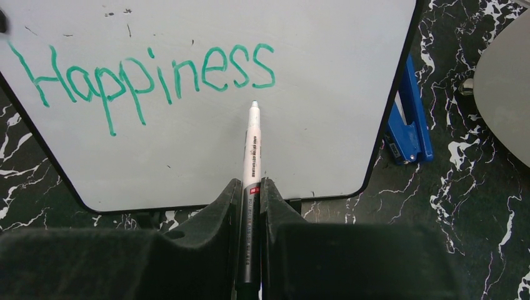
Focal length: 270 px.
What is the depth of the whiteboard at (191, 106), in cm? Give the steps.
Real span ≈ 29.6 cm
Edge pixels: (17, 106), (389, 106)
Apparent span = 389 - 17 = 372 px
Distance = focal length * real span / apparent span = 270 * 29.6 / 372 = 21.5 cm
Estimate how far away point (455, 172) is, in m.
0.35
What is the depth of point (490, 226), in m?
0.34
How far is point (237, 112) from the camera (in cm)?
22.4
